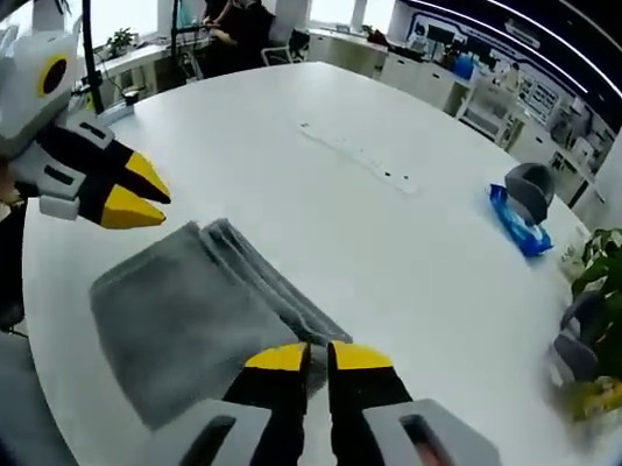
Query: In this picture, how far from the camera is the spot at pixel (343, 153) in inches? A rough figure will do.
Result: 16
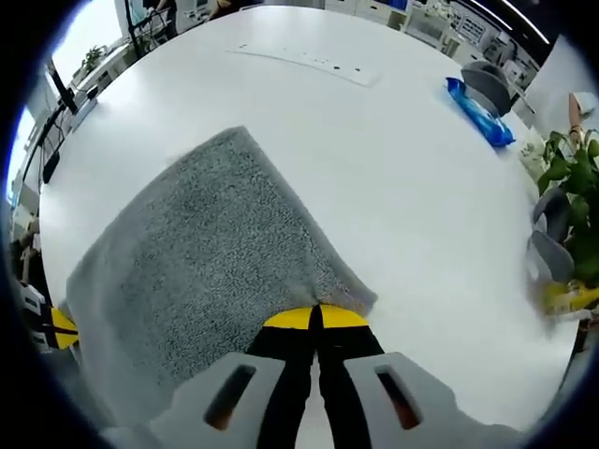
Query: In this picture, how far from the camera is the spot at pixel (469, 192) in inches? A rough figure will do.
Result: 7
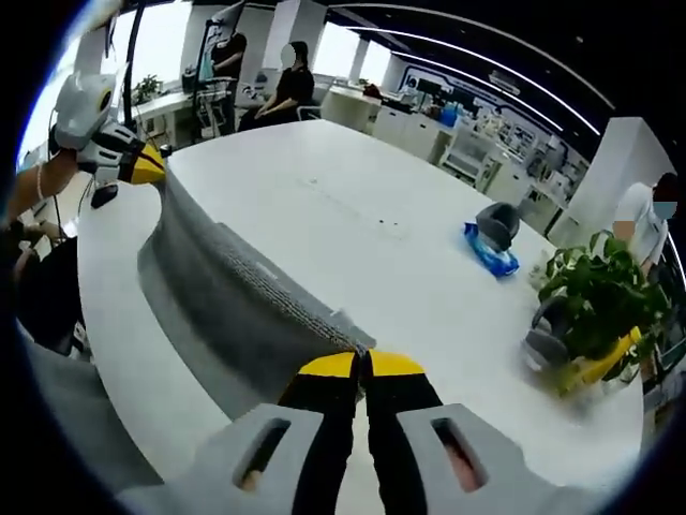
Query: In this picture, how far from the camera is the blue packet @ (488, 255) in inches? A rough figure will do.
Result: 18
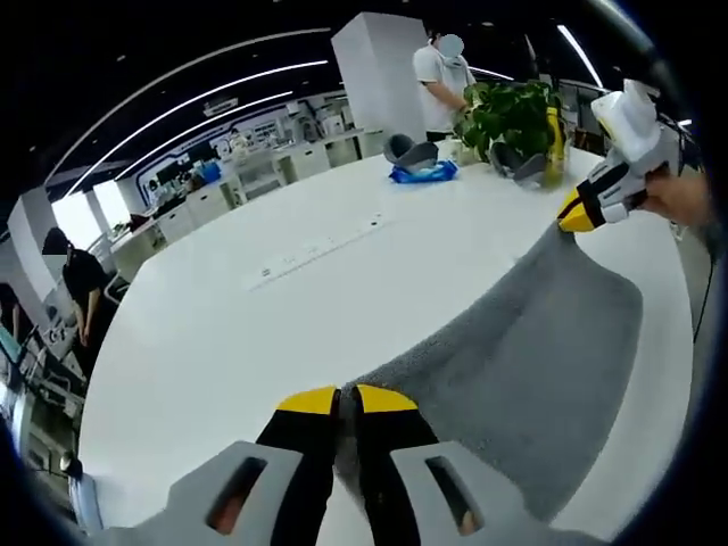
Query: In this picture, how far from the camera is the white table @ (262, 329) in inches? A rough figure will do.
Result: 10
